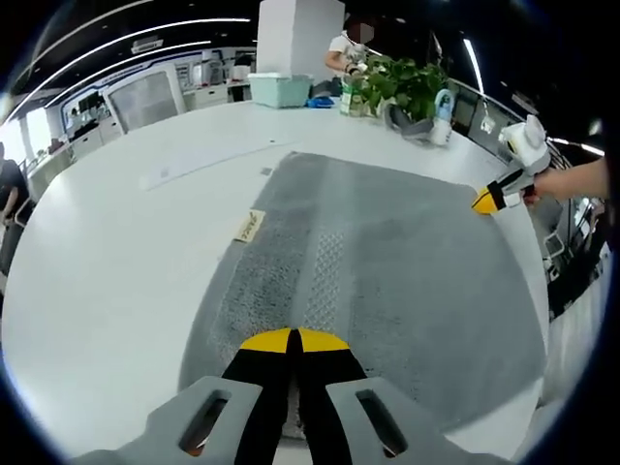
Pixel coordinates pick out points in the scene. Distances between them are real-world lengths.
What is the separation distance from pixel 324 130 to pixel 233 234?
1.230 ft

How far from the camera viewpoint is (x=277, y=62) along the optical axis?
243.1 centimetres

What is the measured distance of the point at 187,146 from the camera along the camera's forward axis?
337 millimetres

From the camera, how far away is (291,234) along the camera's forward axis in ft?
0.58

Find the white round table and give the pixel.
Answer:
(116, 252)

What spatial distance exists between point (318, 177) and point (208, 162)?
0.568ft

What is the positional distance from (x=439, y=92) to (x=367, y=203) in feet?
1.96

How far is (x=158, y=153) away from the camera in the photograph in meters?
0.32

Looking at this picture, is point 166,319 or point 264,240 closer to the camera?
point 166,319

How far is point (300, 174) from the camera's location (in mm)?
259

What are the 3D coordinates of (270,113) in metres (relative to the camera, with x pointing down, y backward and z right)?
(-0.374, -0.549, -0.095)

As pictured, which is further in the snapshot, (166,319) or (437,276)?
(437,276)

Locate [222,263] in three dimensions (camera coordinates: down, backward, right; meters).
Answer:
(0.022, -0.154, -0.063)

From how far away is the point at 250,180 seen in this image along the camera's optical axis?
9.69 inches

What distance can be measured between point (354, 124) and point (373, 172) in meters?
0.36

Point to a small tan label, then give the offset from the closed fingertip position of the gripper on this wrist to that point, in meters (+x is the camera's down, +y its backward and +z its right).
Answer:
[250, 226], offset (-0.059, -0.061, -0.045)

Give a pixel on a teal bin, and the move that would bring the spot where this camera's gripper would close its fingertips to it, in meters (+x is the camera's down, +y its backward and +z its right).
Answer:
(279, 89), offset (-0.538, -0.435, -0.071)

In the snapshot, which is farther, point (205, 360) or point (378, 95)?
point (378, 95)

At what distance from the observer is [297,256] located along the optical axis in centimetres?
16.0

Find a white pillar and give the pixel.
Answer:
[300,39]

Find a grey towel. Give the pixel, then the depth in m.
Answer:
(387,270), 0.147 m

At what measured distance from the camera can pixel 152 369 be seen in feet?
0.28
